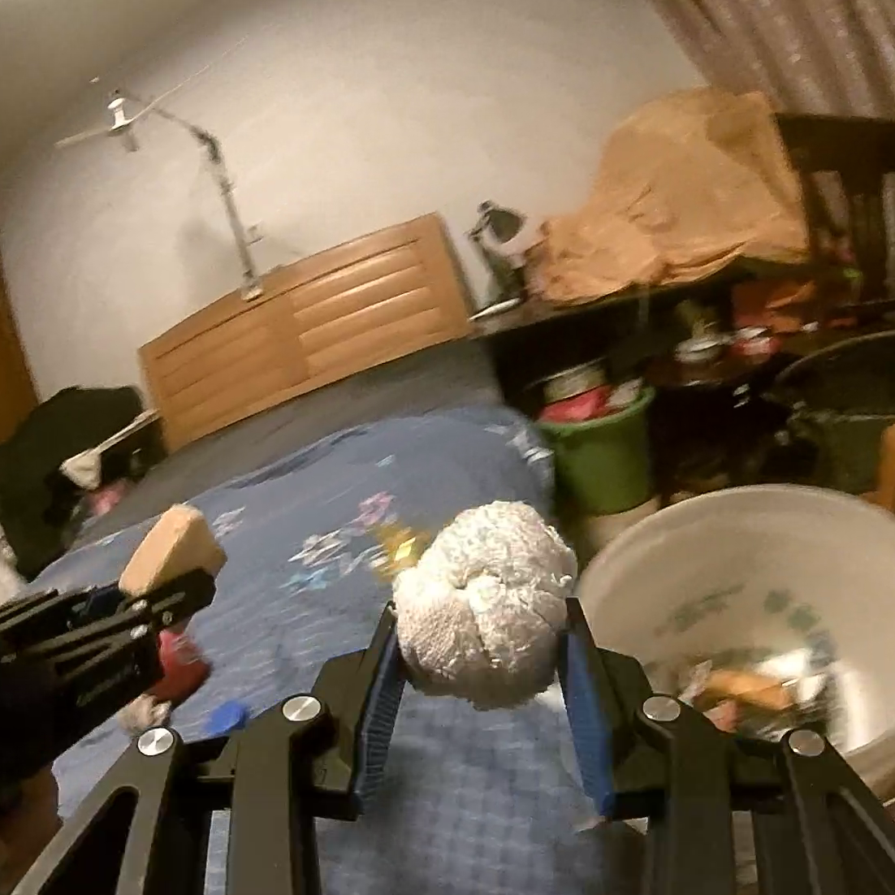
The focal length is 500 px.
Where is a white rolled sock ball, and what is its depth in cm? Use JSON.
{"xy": [486, 610], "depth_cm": 10.1}
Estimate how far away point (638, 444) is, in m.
1.342
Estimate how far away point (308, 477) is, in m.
0.877
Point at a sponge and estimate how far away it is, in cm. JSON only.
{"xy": [175, 554], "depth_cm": 18.6}
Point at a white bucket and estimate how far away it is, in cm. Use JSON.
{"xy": [888, 582], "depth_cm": 27.0}
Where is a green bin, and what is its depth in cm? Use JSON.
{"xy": [601, 452], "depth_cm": 134.8}
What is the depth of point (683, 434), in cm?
126.2
